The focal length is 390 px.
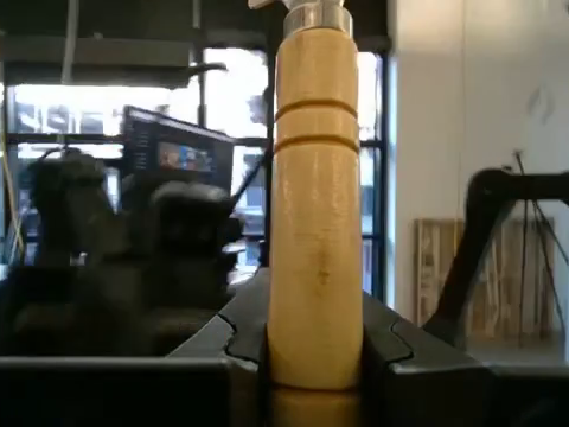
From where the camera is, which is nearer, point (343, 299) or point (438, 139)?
point (343, 299)

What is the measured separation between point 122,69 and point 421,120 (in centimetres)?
243.3

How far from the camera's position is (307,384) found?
64mm

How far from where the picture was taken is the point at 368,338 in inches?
2.65

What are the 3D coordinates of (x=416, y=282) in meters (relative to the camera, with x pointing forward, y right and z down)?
(3.263, 1.095, 0.578)

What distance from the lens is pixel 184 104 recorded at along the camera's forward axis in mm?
3179

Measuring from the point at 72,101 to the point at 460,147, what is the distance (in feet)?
10.38

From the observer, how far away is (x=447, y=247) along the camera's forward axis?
10.732 feet

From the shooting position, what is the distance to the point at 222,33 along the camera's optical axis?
123.53 inches

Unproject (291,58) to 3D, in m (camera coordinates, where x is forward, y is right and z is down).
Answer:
(0.080, 0.001, -0.032)

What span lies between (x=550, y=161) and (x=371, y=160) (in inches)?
49.60

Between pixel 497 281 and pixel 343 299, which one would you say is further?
pixel 497 281

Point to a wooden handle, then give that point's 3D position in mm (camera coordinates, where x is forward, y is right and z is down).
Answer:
(314,202), at (71, 5, -2)

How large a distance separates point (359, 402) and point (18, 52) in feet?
12.38

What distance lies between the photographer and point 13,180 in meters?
3.02

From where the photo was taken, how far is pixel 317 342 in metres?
0.07

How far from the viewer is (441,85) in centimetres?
305.9

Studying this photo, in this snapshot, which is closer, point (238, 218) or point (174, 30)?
point (238, 218)
